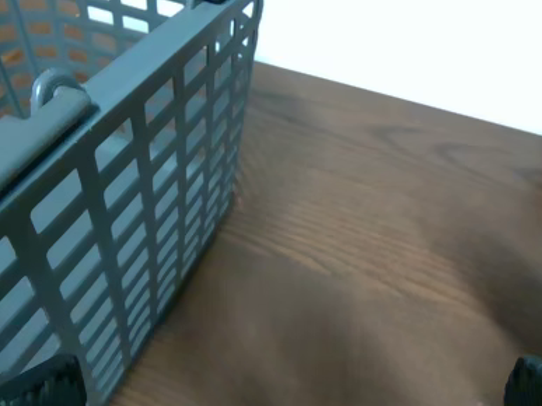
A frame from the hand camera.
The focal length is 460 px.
Is the basket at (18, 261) beyond where the jaws end up after a 9.7 centimetres advance along their pointing direction? True or false? Answer: false
Tell me if the tool tip is pointed at the basket with no more than 4 centimetres of miss. True or false? Answer: false
